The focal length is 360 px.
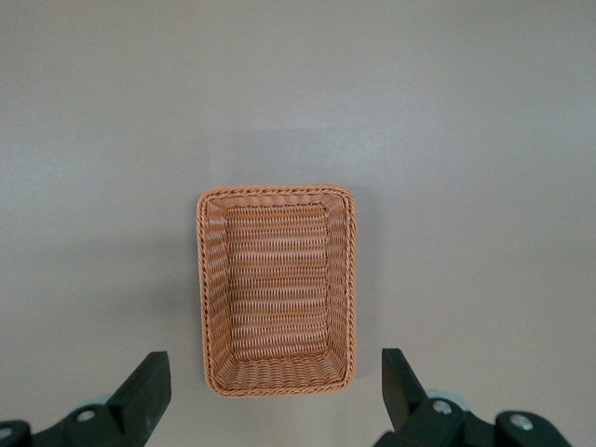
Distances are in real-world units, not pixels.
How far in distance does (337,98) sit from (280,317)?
0.38 m

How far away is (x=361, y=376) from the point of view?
654 mm

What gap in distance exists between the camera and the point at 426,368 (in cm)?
65.6

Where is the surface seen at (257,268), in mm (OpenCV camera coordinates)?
(-74, 75, 620)

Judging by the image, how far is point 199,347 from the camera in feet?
2.08

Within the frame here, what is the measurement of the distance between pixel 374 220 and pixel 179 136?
0.35 metres

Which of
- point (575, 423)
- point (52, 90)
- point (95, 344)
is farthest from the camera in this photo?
point (575, 423)

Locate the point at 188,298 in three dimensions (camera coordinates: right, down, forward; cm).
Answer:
(-19.4, 12.8, 62.5)

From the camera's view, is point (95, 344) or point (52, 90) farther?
point (95, 344)

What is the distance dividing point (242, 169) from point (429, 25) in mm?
385

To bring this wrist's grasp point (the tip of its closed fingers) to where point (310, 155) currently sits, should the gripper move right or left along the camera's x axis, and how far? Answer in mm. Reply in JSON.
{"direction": "right", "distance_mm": 28}

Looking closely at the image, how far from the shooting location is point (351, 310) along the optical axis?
0.58 m

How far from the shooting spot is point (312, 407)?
0.66 m

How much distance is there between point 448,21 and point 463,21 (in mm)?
25

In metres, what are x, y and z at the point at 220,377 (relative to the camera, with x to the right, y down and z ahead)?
(-0.135, 0.257, 0.604)

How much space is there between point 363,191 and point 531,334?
1.349ft

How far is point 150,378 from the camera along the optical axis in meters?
0.13

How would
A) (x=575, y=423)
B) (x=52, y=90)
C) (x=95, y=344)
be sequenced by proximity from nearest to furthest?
(x=52, y=90) < (x=95, y=344) < (x=575, y=423)

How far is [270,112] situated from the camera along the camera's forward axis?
1.934ft

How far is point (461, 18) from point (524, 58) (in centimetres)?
12.6

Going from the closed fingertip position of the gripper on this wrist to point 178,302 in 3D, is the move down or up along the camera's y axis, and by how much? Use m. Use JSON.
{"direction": "down", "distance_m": 0.075}

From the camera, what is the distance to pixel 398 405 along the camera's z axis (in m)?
0.12

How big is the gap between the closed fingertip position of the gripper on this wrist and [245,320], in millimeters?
488

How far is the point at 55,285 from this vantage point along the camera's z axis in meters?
0.61

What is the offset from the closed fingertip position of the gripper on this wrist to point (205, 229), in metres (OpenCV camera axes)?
(-0.136, -0.053, 0.395)

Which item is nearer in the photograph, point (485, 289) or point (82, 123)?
point (82, 123)
